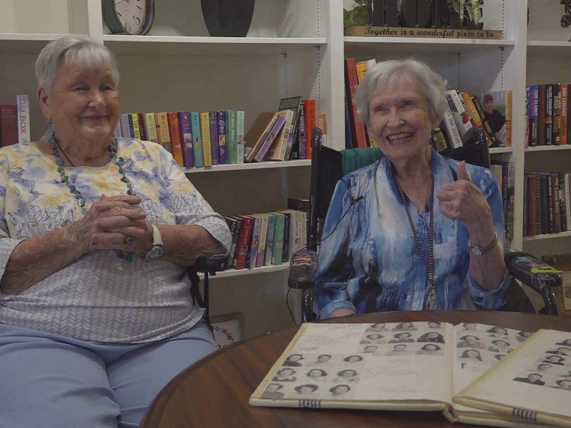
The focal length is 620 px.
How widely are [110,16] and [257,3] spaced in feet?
2.44

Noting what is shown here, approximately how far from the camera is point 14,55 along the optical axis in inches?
90.9

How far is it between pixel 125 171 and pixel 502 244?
107cm

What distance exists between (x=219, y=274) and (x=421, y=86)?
3.49 ft

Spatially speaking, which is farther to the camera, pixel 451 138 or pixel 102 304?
pixel 451 138

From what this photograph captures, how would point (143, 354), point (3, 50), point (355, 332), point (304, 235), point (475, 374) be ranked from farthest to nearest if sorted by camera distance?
point (304, 235) → point (3, 50) → point (143, 354) → point (355, 332) → point (475, 374)

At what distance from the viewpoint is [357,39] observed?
98.2 inches

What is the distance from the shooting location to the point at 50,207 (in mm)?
1606

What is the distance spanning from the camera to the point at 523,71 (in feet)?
9.24

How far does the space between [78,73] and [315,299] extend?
91 cm

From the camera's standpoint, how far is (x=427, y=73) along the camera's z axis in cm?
180

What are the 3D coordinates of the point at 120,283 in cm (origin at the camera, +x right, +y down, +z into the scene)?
(-42, 18, 157)

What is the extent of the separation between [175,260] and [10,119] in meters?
0.87

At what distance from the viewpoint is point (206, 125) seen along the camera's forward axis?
2334mm

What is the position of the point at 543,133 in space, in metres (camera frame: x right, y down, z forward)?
(1.21, -0.38, 2.97)

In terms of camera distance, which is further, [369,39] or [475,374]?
[369,39]

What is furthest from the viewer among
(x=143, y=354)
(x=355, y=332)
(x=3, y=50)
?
(x=3, y=50)

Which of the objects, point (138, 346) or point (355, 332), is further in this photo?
point (138, 346)

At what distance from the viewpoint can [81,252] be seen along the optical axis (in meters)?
1.52

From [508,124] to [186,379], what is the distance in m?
2.28

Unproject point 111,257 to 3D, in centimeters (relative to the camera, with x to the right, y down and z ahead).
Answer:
(-45, 11, 158)

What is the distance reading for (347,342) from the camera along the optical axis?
3.46 feet

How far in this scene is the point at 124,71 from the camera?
2.50 metres
